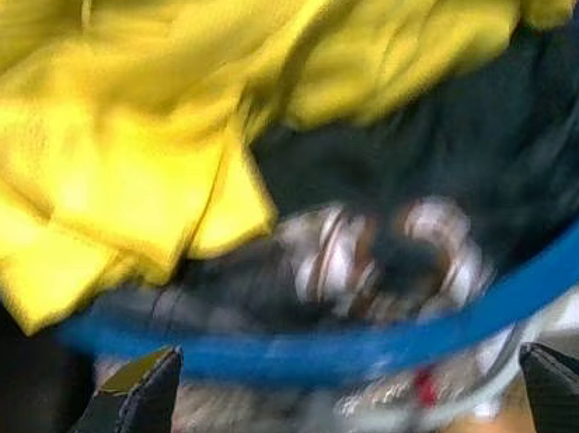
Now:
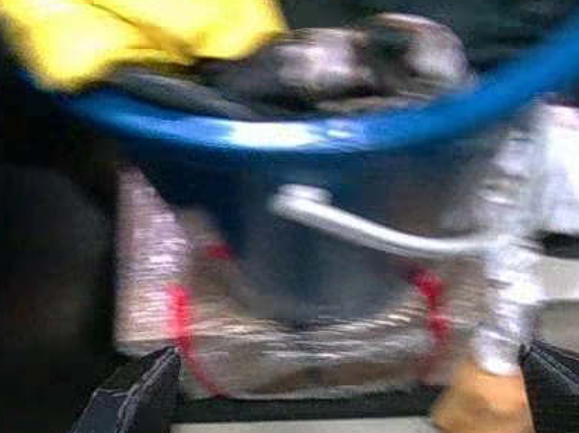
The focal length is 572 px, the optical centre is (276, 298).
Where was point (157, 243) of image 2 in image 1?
hidden
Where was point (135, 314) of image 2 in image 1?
hidden
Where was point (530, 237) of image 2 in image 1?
hidden
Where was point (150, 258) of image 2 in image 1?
hidden
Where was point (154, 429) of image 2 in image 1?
on the gripper
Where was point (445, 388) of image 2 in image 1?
out of view
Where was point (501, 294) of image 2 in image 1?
hidden
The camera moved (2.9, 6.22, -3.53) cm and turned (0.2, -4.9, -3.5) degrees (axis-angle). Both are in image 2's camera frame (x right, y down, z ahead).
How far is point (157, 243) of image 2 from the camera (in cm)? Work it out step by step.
In image 1: hidden, so can't triangulate
Depth by eye ≈ 52.9 cm
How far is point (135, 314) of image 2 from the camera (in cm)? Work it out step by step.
In image 1: hidden, so can't triangulate
Depth by eye ≈ 51.4 cm
